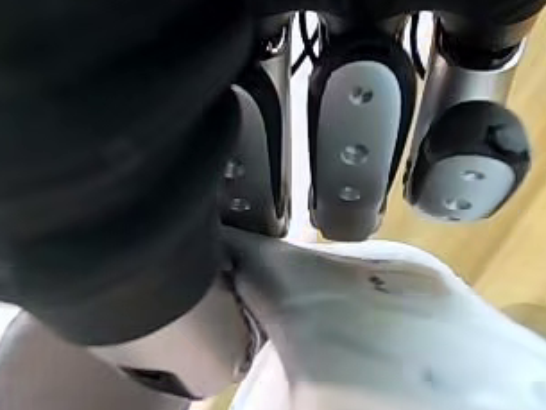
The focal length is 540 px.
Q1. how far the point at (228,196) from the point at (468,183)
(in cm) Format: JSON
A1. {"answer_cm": 5.1}

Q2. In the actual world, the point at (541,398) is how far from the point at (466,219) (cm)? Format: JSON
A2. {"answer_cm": 5.1}

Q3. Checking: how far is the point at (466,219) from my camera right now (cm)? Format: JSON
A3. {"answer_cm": 12.4}

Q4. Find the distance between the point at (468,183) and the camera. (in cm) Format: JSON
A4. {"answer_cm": 11.1}

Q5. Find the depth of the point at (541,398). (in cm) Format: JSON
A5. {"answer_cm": 8.1}

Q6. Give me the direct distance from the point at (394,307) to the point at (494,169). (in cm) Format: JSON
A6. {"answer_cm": 3.4}

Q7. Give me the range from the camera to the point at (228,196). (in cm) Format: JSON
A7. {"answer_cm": 11.7}

